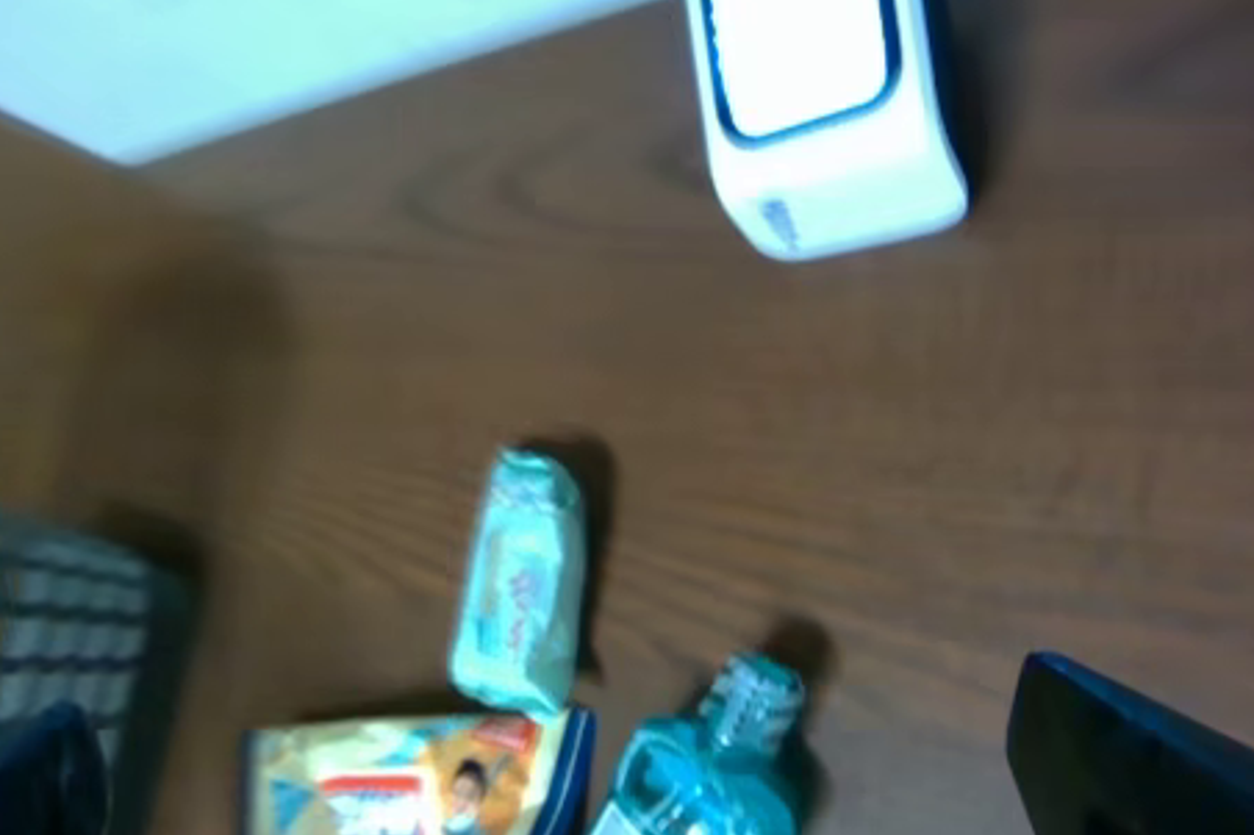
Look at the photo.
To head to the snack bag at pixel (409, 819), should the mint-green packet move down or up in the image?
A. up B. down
B
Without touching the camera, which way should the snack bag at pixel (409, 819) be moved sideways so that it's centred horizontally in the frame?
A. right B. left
A
